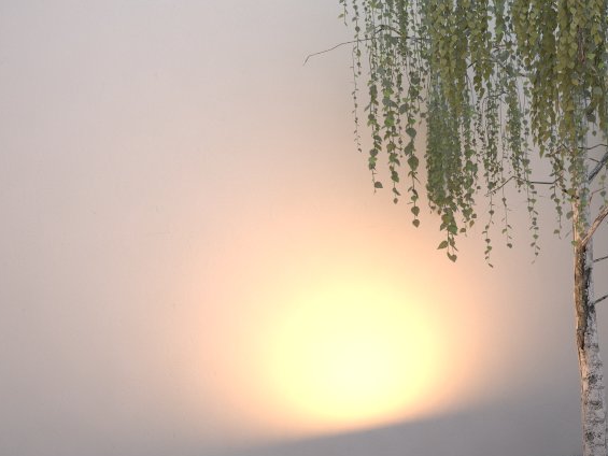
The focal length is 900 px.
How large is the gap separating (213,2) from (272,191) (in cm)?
76

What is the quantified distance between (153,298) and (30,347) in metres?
0.43

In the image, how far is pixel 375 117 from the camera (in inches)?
146

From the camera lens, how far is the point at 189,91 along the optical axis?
155 inches

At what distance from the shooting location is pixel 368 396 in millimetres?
3971

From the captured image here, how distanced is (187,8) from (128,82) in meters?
0.36

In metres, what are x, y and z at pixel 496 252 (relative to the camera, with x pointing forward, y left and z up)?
(4.12, -0.83, -0.10)

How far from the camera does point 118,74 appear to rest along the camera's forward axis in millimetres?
3886

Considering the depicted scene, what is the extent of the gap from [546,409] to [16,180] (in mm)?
2299

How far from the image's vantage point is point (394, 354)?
4002mm

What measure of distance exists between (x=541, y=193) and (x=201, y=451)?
1.81 m

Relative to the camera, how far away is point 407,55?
378 centimetres

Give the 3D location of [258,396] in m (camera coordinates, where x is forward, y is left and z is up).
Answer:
(3.89, 0.17, -0.68)

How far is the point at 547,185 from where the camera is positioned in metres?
4.19

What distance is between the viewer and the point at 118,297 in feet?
12.6

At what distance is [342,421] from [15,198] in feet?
4.75

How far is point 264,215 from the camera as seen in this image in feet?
12.9

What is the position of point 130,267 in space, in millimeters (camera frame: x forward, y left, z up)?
(3844, 614, -159)
